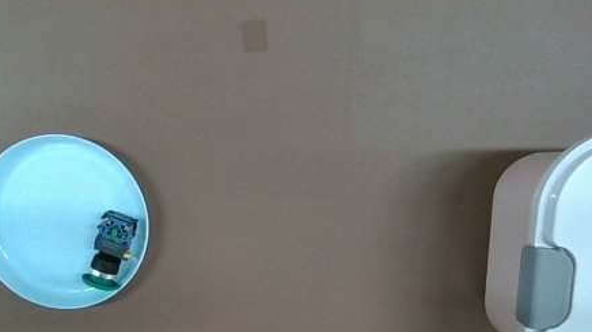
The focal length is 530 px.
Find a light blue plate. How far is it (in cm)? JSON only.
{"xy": [42, 198], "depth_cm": 55.8}
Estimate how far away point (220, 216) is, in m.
0.554
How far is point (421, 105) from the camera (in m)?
0.524
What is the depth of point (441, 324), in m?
0.566
